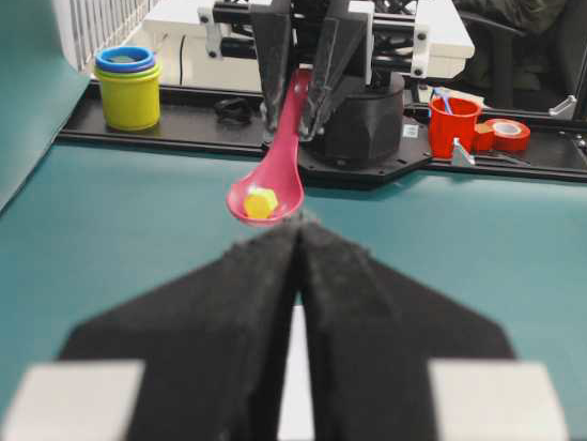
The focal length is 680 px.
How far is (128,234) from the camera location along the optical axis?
0.674 m

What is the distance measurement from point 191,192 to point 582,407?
44.3 centimetres

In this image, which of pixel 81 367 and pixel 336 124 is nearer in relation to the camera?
pixel 81 367

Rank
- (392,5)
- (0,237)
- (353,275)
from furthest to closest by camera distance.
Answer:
(0,237), (392,5), (353,275)

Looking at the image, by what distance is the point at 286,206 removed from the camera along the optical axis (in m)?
0.369

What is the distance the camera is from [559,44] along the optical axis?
5.809ft

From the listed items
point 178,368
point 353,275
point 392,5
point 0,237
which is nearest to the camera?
point 178,368

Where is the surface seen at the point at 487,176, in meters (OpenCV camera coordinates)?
(0.233, -0.054, 0.819)

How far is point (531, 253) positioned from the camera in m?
0.685

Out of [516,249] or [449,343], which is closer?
[449,343]

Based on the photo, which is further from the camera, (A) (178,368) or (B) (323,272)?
(B) (323,272)

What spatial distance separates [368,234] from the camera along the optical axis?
2.287 feet

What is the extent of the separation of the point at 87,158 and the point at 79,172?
3.4 centimetres

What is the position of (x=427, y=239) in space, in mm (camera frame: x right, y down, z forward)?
(137, 19, 696)

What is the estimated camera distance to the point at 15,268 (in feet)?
2.029

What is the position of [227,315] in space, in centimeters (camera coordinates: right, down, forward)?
(-0.7, 1.0, 7.1)

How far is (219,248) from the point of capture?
662mm

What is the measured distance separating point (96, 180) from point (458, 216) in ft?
1.316

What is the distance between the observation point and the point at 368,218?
72.5cm

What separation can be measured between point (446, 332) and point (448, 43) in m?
1.369

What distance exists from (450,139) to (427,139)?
3.6cm

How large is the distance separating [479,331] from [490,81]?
6.373 ft

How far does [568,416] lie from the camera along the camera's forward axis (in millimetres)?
503
